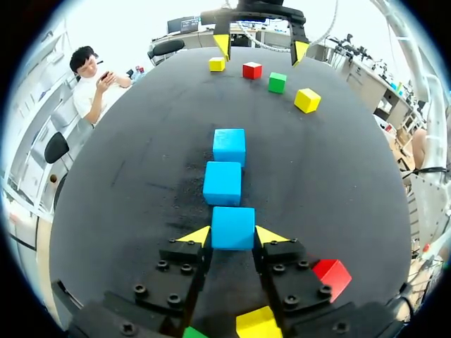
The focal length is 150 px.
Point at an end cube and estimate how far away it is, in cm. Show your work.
Position in the image: (233, 225)
Opposite edges: (210, 227), (255, 229)
Size in the image = √((255 - 210)² + (229 - 227)²) = 45 px
True size ≈ 3.2 cm
Distance = focal length · true size / size in the image = 150 · 3.2 / 45 = 10.7 cm
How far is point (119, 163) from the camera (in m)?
0.167
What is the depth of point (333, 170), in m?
0.157
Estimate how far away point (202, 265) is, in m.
0.071
